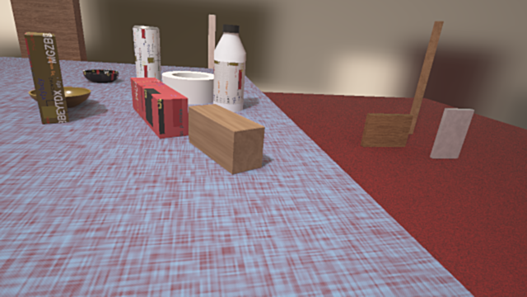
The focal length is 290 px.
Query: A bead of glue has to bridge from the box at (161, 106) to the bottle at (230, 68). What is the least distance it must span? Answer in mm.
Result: 96
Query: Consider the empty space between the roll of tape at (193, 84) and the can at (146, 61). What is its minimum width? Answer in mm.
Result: 50
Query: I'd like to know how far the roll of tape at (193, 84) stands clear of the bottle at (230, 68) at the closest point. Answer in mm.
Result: 21
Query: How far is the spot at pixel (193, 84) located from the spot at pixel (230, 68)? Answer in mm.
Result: 91
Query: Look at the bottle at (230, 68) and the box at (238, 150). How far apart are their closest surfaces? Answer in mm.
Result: 147
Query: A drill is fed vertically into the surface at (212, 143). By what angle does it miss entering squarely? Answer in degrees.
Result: 90
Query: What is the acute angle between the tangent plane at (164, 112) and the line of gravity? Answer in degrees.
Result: 0
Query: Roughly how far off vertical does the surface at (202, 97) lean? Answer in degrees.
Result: 0
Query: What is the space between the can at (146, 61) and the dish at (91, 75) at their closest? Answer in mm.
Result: 67
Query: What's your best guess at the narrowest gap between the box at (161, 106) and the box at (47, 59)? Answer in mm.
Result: 96
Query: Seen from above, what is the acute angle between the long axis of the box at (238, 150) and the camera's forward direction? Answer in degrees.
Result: 39
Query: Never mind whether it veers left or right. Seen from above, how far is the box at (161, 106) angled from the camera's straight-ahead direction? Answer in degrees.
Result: 35
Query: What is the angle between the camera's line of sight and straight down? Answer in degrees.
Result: 69
